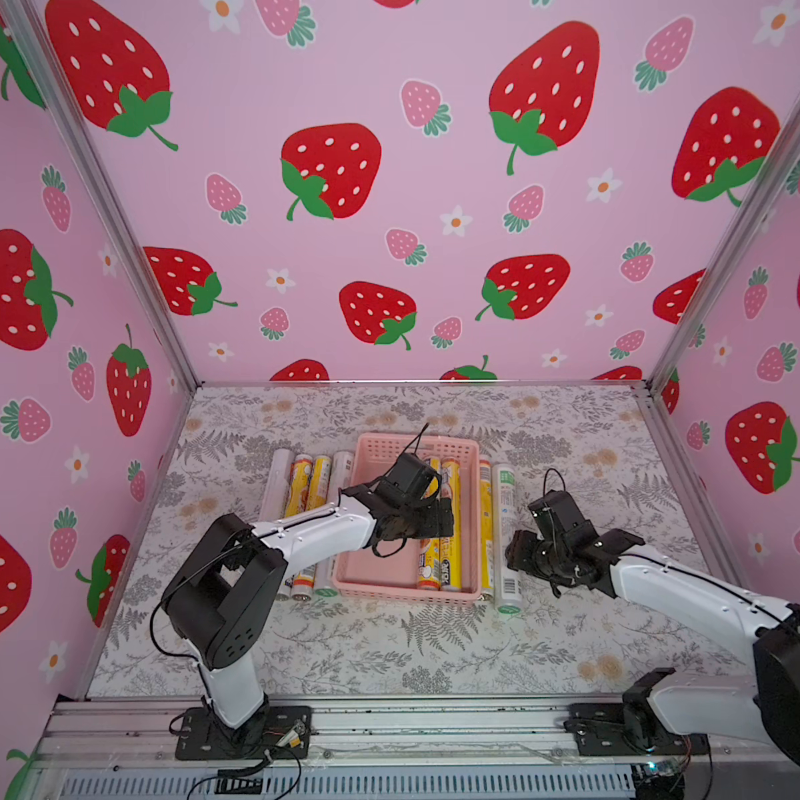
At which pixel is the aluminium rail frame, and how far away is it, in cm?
(86, 749), 74.0 cm
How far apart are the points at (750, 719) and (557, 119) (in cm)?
88.5
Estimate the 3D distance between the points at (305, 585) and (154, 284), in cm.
70.4
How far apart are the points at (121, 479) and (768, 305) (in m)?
1.29
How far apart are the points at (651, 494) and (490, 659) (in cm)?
50.4
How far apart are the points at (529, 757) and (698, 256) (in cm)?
99.6
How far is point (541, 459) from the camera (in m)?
1.10
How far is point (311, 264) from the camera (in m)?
1.03
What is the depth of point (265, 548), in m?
0.50
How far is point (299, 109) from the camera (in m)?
0.81
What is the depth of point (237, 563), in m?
0.53
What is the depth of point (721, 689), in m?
0.55
